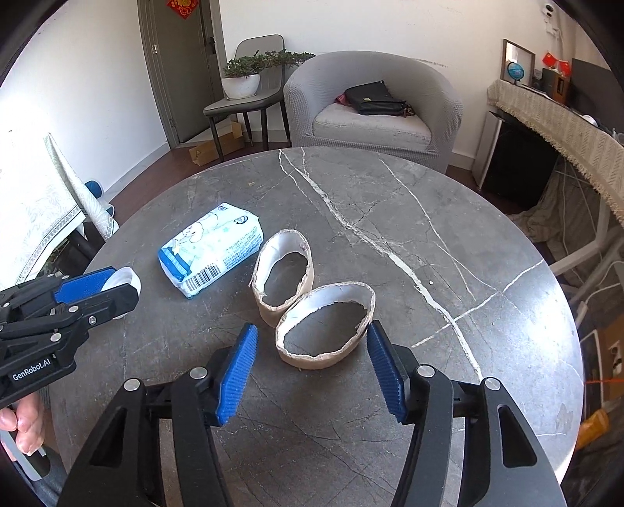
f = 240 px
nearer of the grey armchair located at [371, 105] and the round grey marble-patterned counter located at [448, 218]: The round grey marble-patterned counter
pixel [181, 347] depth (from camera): 13 cm
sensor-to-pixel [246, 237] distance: 16 cm
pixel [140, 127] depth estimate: 145 cm
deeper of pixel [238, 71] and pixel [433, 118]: Pixel [238, 71]
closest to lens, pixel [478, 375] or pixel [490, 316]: Pixel [478, 375]
